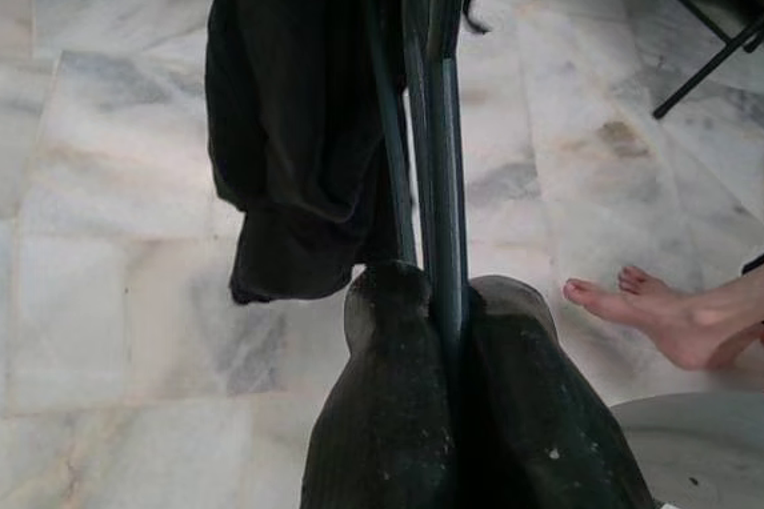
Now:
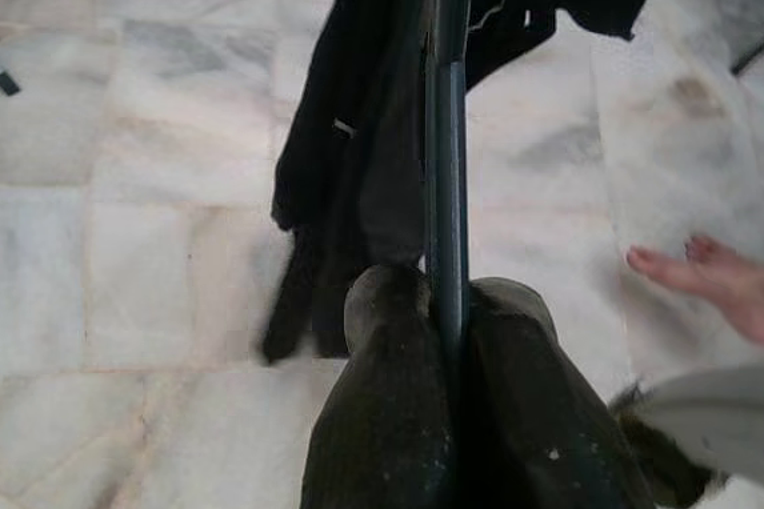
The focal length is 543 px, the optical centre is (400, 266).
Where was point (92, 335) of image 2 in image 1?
[16, 376]
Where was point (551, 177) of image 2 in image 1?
[491, 212]
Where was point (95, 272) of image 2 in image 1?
[21, 309]
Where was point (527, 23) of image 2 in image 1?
moved
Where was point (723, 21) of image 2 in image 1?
[644, 70]
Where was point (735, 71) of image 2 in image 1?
[657, 115]
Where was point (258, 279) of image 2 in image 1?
[198, 314]
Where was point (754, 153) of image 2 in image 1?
[676, 191]
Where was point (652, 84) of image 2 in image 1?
[584, 126]
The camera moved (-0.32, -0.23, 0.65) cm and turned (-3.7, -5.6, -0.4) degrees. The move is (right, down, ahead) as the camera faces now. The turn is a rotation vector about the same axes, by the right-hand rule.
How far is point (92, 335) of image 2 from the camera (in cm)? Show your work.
Match in image 1: (16, 376)
Lens distortion: small
Without the rotation = (16, 376) rotated by (3.7, 5.6, 0.4) degrees = (94, 332)
Shift in y = 332 - 335 = -3 px, too small to triangulate
Depth: about 74.9 cm
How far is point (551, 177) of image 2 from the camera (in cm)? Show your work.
Match in image 1: (491, 212)
Lens distortion: small
Without the rotation = (491, 212) rotated by (3.7, 5.6, 0.4) degrees = (548, 176)
Shift in x = 548 - 551 = -3 px, too small to triangulate
Depth: about 93.9 cm
